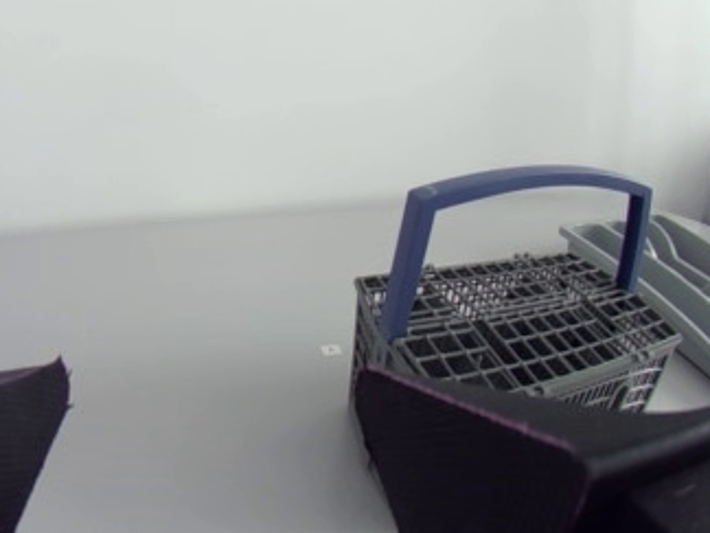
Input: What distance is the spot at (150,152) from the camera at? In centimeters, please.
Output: 70 cm.
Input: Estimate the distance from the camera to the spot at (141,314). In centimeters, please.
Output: 51 cm.
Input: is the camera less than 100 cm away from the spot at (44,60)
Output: Yes.
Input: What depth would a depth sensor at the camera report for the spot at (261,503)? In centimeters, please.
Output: 31 cm.
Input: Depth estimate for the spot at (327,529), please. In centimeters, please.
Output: 30 cm.
